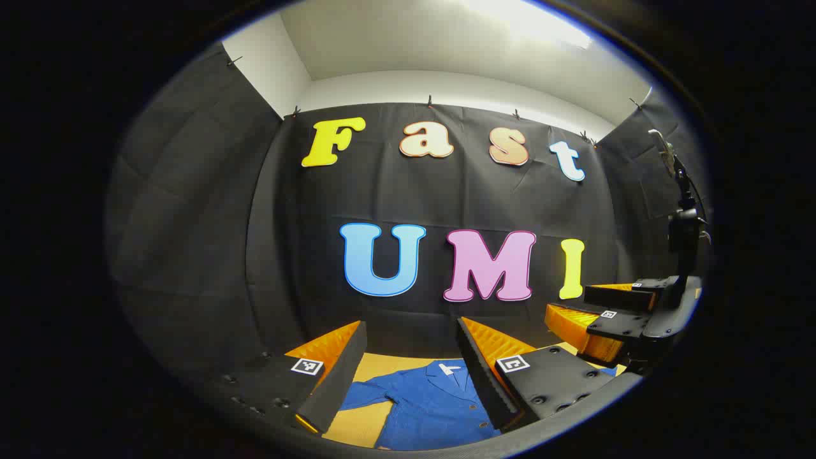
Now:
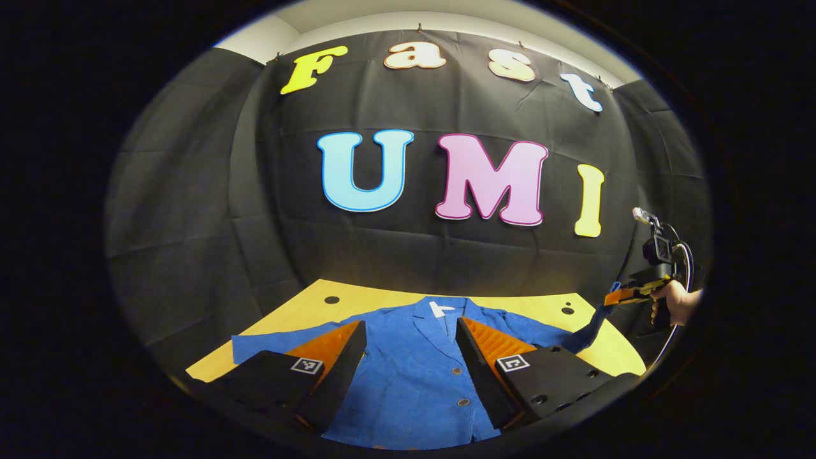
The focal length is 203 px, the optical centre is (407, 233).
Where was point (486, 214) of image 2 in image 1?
[485, 295]
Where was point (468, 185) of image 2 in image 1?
[471, 273]
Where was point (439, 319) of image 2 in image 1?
[449, 376]
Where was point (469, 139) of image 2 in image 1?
[472, 234]
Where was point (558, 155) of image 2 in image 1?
[544, 237]
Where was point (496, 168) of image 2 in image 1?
[494, 258]
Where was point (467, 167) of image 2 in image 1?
[470, 259]
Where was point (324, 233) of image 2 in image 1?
[341, 310]
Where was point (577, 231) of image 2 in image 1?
[561, 296]
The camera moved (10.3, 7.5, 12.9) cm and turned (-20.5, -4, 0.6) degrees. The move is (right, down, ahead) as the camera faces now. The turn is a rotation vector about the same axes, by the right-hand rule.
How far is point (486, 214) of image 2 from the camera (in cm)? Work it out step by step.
In image 1: (485, 295)
Lens distortion: too large to triangulate
Depth by eye ≈ 64.2 cm
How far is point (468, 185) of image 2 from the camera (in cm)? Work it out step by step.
In image 1: (471, 273)
Lens distortion: too large to triangulate
Depth by eye ≈ 62.4 cm
